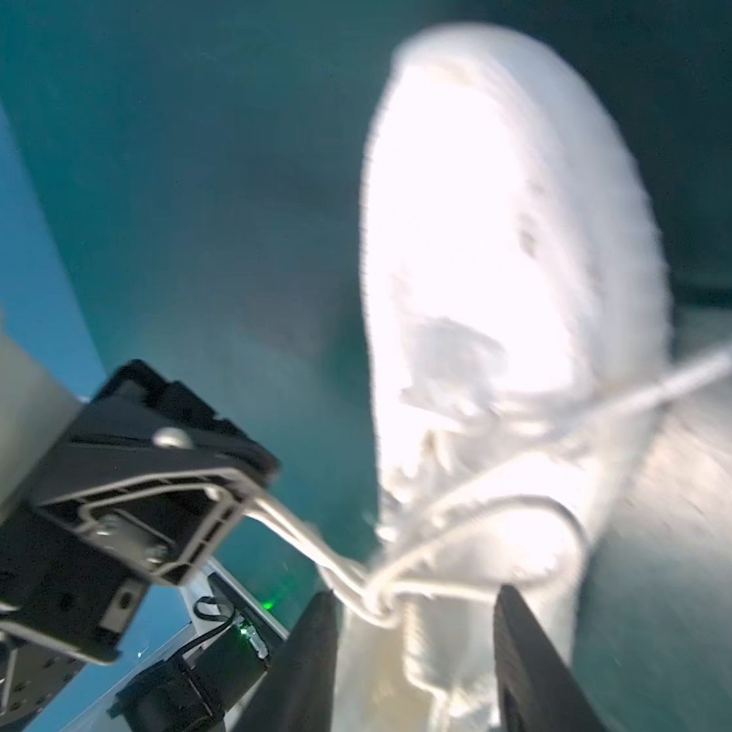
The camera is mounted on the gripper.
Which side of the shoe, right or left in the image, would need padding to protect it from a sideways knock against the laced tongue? left
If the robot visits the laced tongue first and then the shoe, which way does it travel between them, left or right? right
